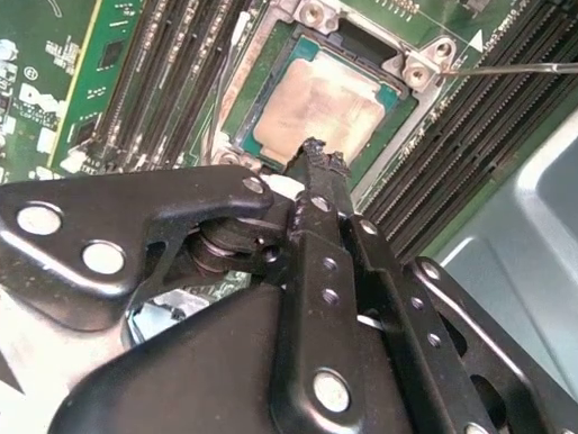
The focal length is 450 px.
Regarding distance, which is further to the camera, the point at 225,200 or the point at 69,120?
the point at 69,120

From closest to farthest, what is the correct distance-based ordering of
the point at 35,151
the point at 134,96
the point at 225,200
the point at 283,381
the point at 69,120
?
the point at 283,381
the point at 225,200
the point at 69,120
the point at 134,96
the point at 35,151

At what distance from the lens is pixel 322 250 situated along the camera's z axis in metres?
0.094

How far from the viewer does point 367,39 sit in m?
0.166

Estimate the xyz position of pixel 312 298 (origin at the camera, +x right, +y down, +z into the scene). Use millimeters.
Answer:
(4, 14, 78)

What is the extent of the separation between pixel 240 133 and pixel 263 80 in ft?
0.081

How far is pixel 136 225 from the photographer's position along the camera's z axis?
78 millimetres

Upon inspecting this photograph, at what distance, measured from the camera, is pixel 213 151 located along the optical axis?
19.1 centimetres

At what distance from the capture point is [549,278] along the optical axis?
0.538 ft

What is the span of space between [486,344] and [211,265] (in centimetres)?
6.6

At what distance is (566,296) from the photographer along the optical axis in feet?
0.510

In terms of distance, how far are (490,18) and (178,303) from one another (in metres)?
0.202

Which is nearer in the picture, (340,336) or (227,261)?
(340,336)

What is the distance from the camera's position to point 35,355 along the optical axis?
0.062 m

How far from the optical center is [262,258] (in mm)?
112

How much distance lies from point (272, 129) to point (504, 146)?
0.326 feet

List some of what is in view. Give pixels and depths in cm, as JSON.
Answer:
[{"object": "silvery cpu", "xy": [323, 101], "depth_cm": 17.3}]

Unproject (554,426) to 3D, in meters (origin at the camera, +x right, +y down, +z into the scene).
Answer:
(0.049, 0.039, 0.084)
